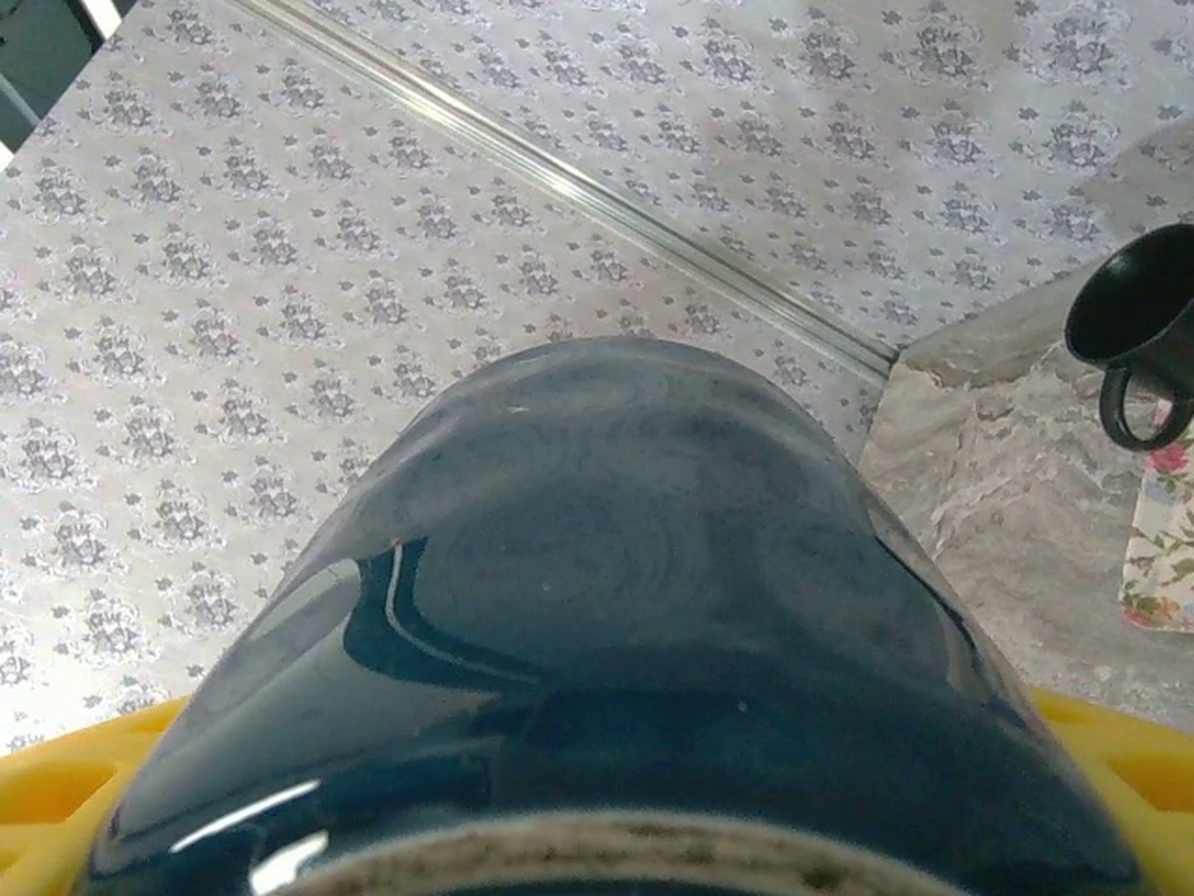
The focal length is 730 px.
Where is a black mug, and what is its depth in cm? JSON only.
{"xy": [1129, 325], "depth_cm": 44.9}
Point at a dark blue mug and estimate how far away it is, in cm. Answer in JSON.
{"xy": [610, 639], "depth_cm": 5.8}
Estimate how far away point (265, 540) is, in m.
0.717
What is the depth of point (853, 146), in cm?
65.0
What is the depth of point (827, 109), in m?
0.624
